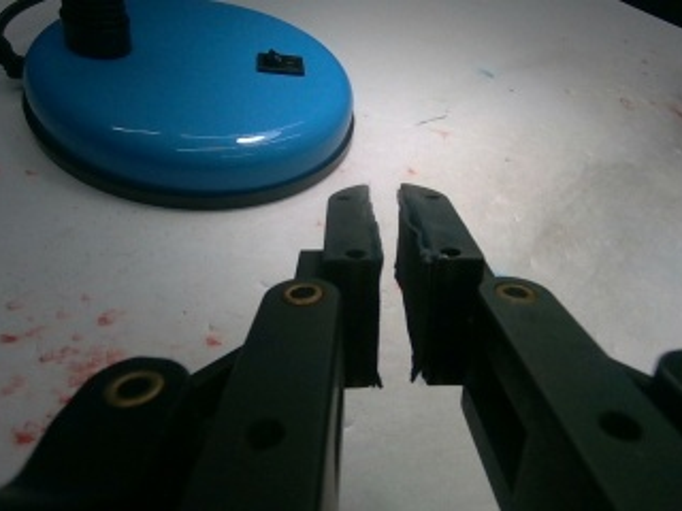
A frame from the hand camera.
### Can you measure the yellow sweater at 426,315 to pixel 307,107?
I don't see a yellow sweater.

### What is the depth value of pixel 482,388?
Relative to the camera, pixel 482,388 sits at a depth of 7.5 centimeters.

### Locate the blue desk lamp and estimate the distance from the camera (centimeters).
186,109, 18.2 centimeters

